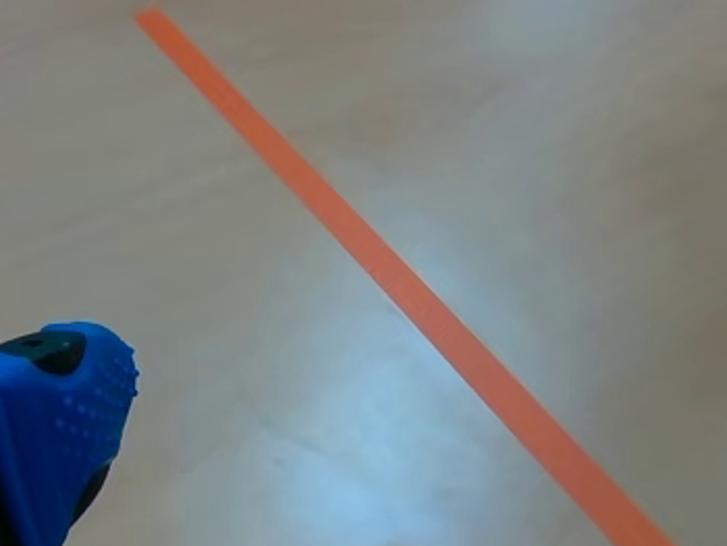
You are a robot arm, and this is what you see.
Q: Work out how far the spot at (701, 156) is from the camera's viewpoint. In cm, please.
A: around 48.2 cm
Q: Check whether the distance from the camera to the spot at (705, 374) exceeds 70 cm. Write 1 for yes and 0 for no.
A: 0
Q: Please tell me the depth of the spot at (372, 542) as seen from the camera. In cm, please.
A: around 31.7 cm
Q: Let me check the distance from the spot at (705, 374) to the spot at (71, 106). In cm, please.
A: around 38.9 cm
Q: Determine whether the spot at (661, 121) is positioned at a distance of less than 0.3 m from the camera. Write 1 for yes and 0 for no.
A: 0
